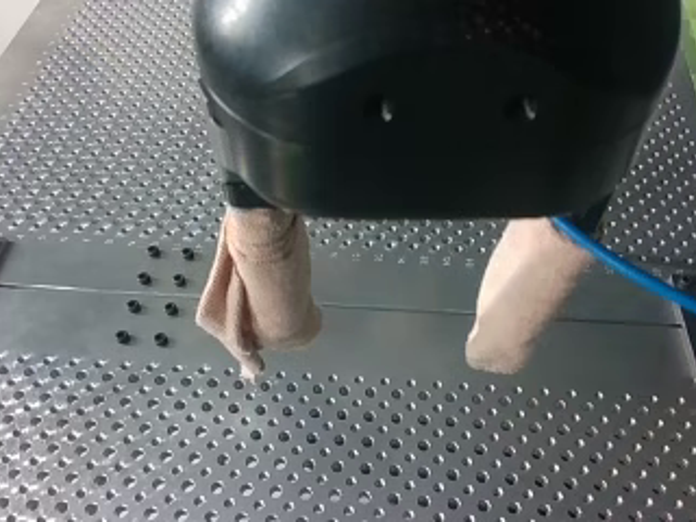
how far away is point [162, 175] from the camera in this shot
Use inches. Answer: 25.6 in
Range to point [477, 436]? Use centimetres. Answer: 46.9 cm
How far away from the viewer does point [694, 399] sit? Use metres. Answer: 0.486 m
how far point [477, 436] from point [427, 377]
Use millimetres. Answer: 58 mm
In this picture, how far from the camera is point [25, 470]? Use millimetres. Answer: 456 mm
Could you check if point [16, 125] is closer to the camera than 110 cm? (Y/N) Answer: Y
